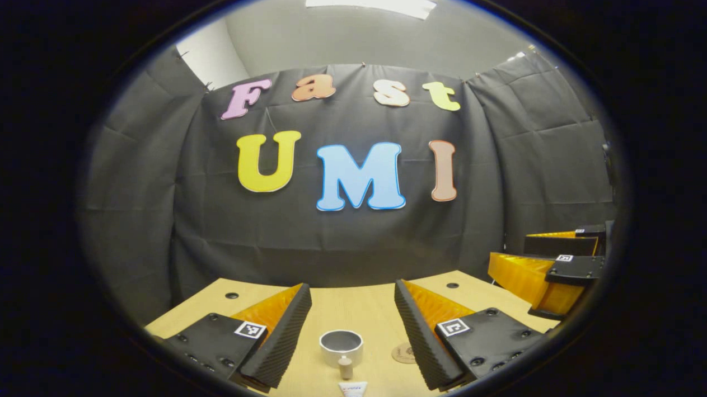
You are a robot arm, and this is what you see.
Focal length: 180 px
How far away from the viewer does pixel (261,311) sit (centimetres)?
The camera is 8 centimetres from pixel (261,311).
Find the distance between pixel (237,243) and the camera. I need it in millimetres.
Estimated at 632 millimetres.
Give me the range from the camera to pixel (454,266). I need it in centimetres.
The camera is 69 centimetres from pixel (454,266).
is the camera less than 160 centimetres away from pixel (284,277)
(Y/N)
Y
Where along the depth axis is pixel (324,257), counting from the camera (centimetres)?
Roughly 65 centimetres from the viewpoint.
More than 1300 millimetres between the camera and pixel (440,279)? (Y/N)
N
